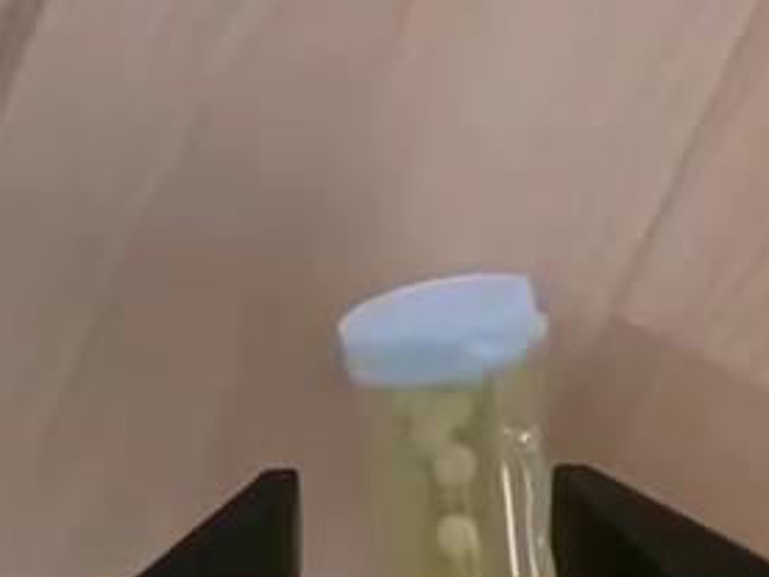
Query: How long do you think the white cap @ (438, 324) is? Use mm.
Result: approximately 31 millimetres
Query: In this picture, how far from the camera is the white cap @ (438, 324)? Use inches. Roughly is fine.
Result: approximately 5 inches
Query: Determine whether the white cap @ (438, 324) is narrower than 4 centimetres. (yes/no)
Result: yes
